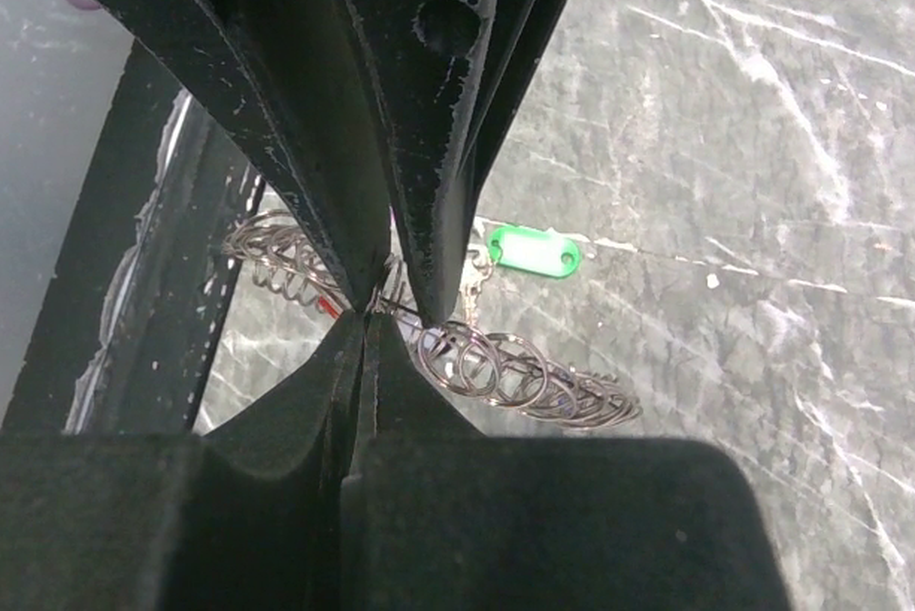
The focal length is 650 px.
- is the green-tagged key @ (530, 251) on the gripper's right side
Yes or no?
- Yes.
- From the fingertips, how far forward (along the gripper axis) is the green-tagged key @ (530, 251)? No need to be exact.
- About 6 inches.
